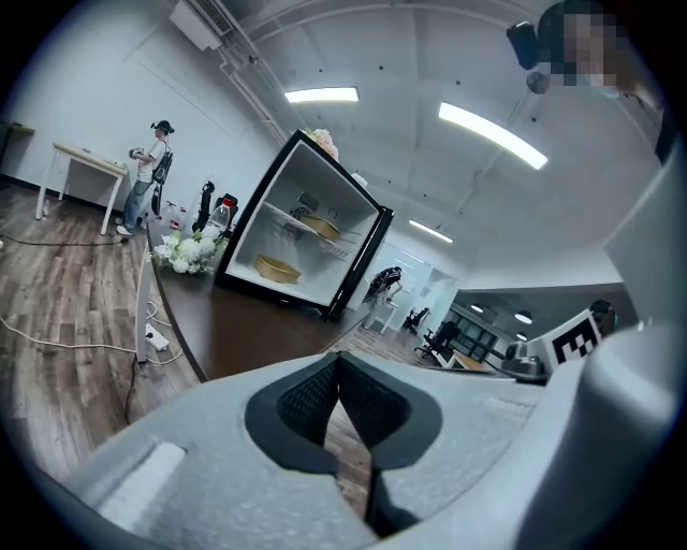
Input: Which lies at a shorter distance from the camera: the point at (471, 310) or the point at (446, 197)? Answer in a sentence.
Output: The point at (446, 197) is closest.
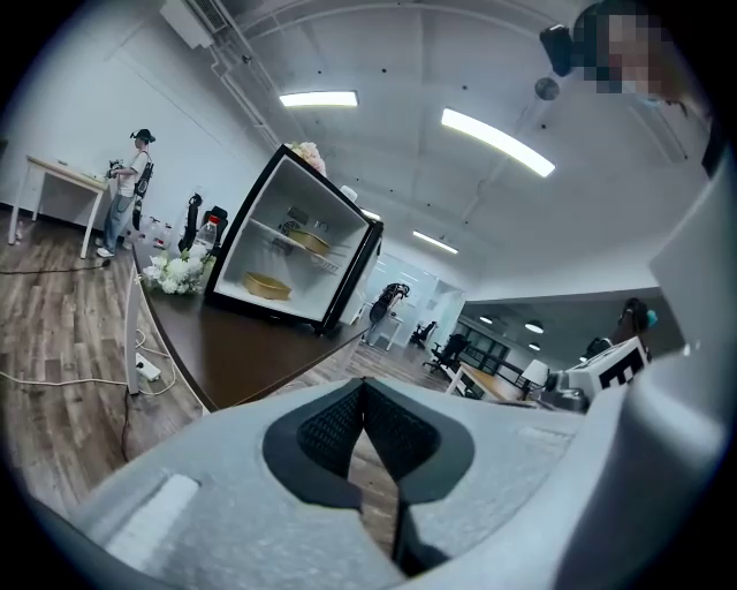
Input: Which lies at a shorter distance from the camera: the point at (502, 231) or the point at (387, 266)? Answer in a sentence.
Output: The point at (502, 231) is closest.
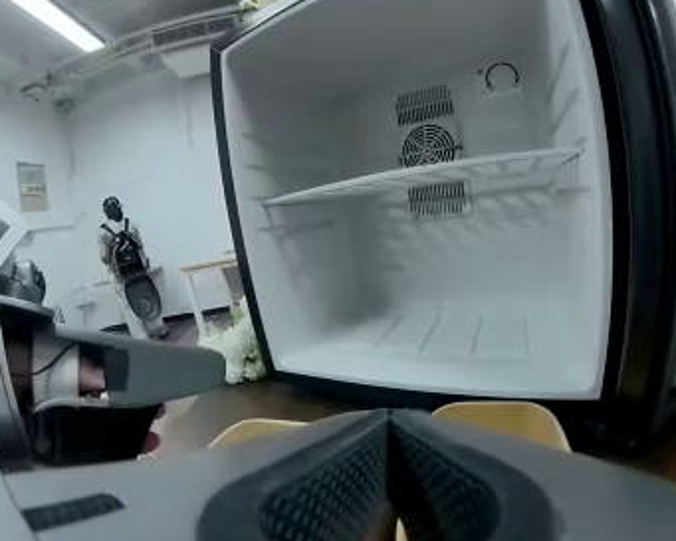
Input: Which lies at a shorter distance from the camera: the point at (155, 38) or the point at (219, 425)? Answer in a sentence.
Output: The point at (219, 425) is closest.
